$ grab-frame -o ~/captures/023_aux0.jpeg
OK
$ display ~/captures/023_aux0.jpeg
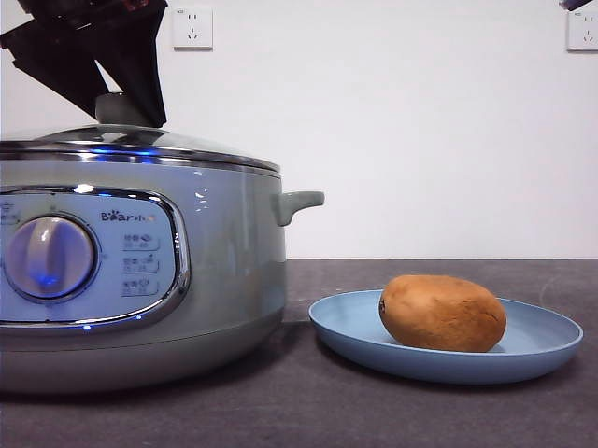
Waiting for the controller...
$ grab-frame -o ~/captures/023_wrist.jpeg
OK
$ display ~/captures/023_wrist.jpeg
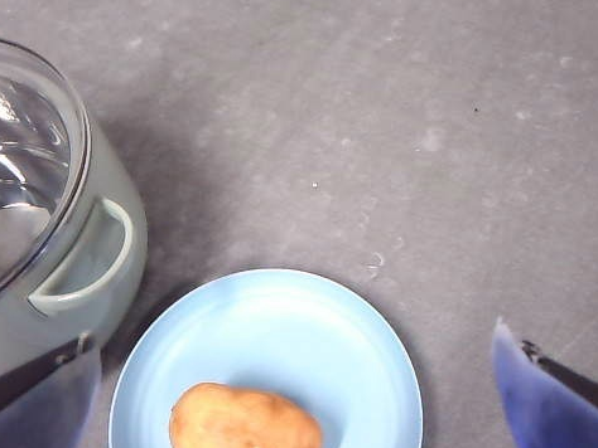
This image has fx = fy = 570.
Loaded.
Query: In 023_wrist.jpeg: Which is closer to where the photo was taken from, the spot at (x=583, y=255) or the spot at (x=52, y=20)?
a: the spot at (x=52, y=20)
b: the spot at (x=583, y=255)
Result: b
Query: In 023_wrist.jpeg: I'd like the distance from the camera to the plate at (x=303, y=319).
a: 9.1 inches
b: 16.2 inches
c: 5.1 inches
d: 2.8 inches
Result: b
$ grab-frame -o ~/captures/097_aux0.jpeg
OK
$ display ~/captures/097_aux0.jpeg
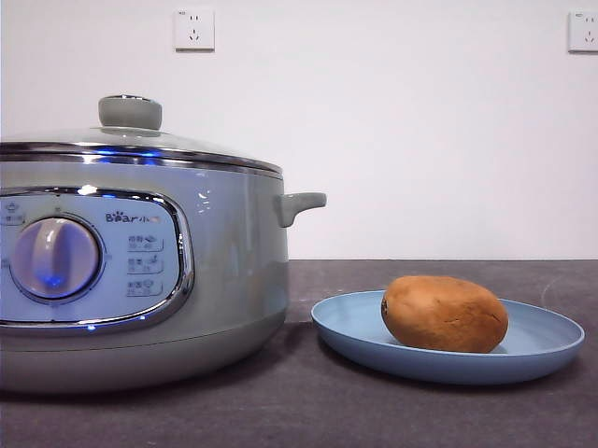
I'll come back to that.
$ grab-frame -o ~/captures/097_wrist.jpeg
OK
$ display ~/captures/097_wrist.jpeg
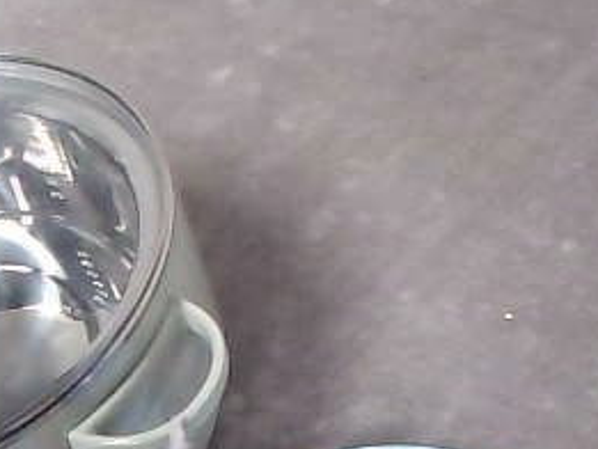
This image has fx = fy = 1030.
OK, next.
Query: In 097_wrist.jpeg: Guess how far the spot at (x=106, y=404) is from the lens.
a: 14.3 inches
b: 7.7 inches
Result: a
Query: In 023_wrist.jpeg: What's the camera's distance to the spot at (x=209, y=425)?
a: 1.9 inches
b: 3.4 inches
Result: b
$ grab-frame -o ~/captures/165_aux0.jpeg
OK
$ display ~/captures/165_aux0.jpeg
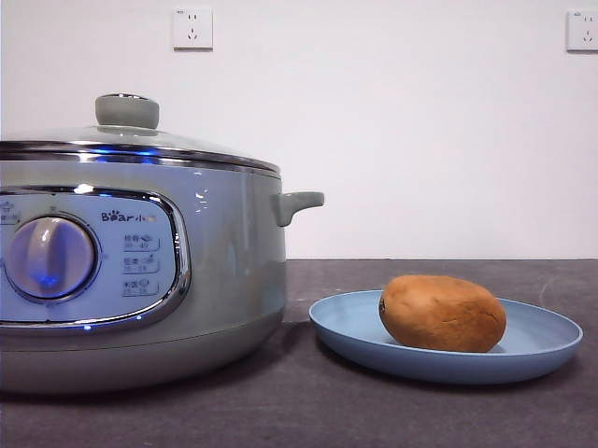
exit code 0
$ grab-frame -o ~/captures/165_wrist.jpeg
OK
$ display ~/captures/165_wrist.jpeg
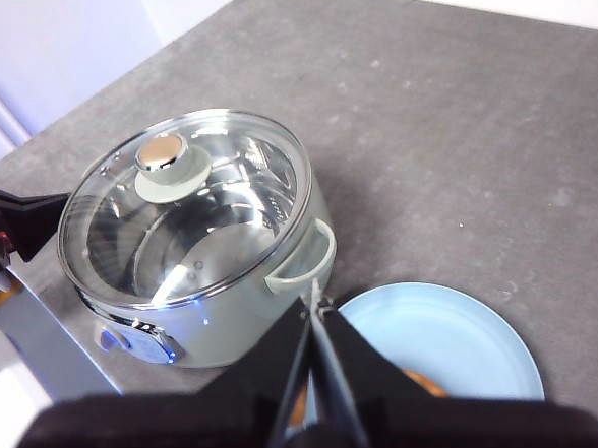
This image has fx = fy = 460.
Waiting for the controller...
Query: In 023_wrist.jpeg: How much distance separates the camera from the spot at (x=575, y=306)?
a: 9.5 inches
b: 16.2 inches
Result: b
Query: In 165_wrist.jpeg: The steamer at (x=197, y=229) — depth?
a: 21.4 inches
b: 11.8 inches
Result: a
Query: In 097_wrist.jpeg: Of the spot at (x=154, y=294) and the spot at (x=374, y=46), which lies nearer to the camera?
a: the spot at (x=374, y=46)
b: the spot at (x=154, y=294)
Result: b
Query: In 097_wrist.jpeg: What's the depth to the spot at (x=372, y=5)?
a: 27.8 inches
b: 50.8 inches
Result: a
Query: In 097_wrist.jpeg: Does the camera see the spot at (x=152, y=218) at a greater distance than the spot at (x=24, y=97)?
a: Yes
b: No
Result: b
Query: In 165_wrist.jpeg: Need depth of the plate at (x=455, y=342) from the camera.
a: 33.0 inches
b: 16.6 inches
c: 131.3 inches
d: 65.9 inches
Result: b
